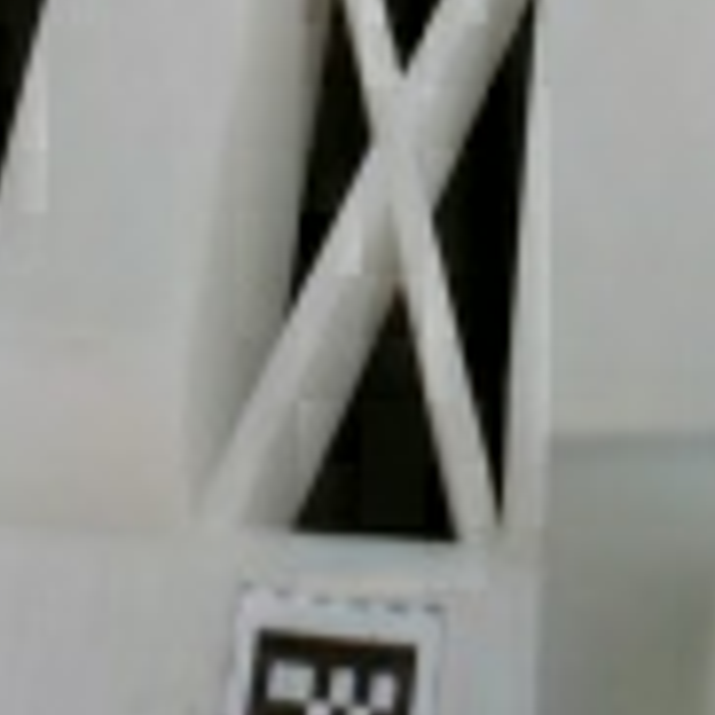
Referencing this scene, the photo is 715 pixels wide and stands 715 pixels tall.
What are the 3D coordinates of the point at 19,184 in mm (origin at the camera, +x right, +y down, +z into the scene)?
(-45, -13, 173)

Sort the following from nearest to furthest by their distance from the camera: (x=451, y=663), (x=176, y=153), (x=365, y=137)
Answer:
(x=451, y=663)
(x=176, y=153)
(x=365, y=137)

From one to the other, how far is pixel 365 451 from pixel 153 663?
38 millimetres

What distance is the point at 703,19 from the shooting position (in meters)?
0.164

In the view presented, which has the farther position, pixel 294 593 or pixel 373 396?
pixel 373 396

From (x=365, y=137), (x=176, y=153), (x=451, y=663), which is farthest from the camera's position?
(x=365, y=137)

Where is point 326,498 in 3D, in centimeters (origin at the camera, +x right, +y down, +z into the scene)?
(-0.4, 1.1, 17.7)

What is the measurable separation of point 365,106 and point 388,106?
2.3 centimetres

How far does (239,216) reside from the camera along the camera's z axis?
0.175 meters

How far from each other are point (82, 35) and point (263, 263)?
0.031m

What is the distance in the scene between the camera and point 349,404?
18.0 cm

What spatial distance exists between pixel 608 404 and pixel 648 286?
0.036 ft

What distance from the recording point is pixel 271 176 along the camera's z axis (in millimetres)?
186

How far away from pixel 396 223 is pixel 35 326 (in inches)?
1.89

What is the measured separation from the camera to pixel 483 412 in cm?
17.7

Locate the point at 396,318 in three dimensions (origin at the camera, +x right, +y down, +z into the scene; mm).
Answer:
(6, -3, 185)

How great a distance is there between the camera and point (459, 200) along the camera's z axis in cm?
19.1

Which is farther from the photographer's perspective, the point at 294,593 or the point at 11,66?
the point at 11,66

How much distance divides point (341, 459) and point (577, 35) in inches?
1.87

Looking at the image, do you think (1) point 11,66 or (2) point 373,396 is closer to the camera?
(2) point 373,396

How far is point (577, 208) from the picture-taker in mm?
157

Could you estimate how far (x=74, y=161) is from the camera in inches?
6.84

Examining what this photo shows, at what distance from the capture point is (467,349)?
18.1 centimetres
